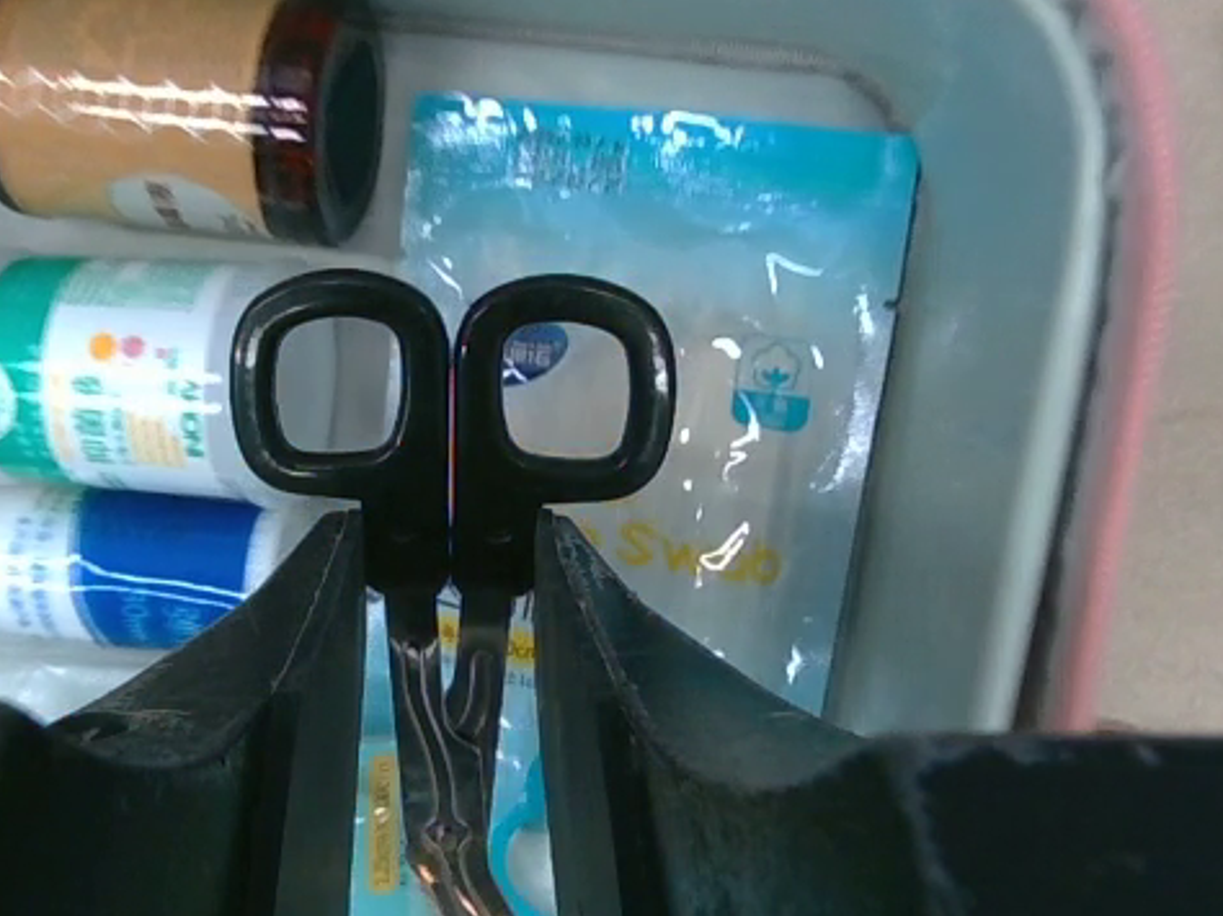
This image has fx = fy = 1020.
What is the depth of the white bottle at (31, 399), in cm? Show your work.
Physical size ≈ 4.0 cm
Edges: (26, 479), (42, 260)
Size in the image = √((42 - 26)² + (479 - 260)²) = 220 px
Depth = focal length · physical size / size in the image = 1020 · 4.0 / 220 = 18.5 cm
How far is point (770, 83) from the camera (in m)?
0.184
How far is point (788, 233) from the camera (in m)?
0.185
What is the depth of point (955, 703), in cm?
13.7
